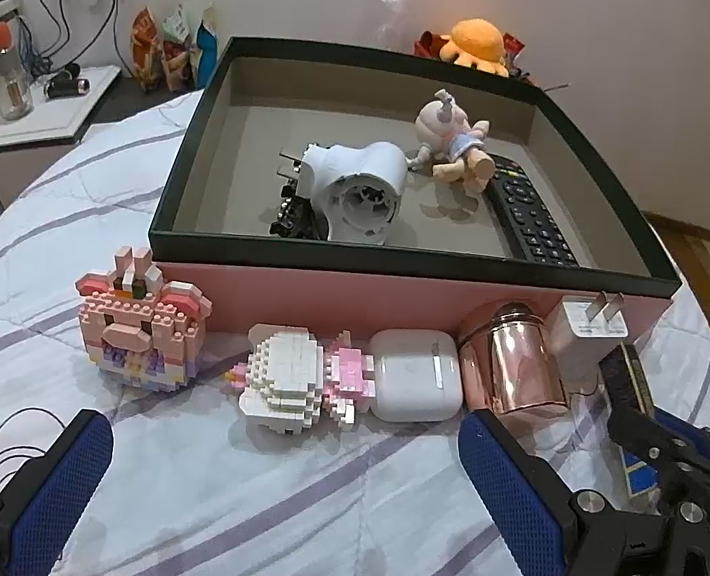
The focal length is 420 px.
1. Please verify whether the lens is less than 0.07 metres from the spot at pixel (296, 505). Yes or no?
no
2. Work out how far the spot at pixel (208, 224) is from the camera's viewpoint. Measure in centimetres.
Roughly 22.1 centimetres.
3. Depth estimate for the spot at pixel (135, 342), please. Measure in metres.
I'd say 0.138 metres.
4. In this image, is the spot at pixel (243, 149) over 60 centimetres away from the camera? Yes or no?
no
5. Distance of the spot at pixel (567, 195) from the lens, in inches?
Its depth is about 12.1 inches.
